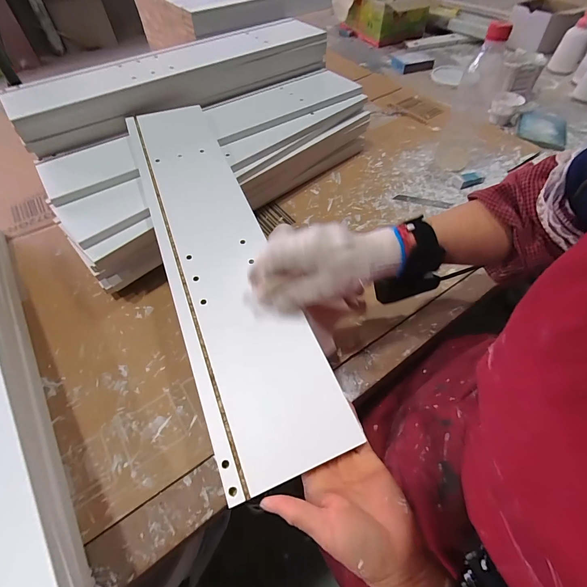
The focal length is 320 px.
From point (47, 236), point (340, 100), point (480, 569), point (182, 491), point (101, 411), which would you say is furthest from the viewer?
point (340, 100)

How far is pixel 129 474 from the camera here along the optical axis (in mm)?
332

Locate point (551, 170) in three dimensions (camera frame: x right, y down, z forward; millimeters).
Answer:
(229, -109, 287)

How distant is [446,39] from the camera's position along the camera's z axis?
3.441 feet

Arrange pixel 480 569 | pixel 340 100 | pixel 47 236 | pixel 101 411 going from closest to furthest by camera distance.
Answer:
pixel 480 569 → pixel 101 411 → pixel 47 236 → pixel 340 100

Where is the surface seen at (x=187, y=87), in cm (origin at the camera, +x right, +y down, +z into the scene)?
(-17.6, -34.1, 53.8)

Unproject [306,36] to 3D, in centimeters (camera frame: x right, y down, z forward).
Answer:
(2.5, -48.6, 61.2)

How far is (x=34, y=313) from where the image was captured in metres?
0.449

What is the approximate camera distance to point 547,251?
0.968ft

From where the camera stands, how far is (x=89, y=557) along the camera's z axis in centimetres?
29.5

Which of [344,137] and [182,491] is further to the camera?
[344,137]

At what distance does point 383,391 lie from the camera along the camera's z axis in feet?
1.442

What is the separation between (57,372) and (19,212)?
36.5 centimetres

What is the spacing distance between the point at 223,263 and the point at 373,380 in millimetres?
224

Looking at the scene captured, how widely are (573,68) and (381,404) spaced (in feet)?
3.571

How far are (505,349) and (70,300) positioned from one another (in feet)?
1.714

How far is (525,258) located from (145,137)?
20.08 inches

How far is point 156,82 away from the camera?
504 millimetres

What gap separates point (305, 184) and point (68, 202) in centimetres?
38.1

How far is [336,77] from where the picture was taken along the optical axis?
0.686 meters

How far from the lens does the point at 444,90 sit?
83.3cm

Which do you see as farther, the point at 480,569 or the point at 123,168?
the point at 123,168

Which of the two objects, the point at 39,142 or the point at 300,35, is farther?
the point at 300,35
